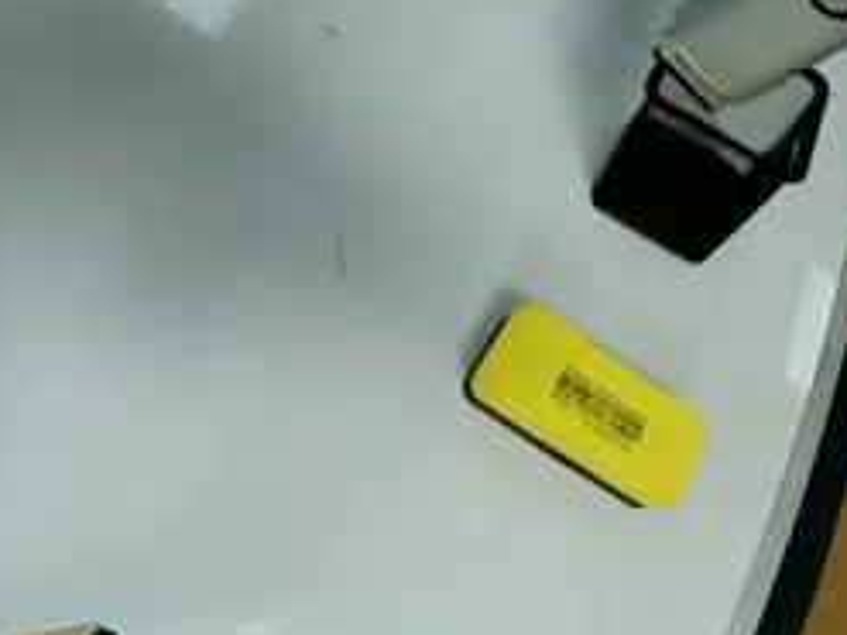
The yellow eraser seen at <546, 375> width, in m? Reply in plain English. My estimate is 0.053 m.
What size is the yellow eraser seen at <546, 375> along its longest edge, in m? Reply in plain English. Around 0.111 m long.
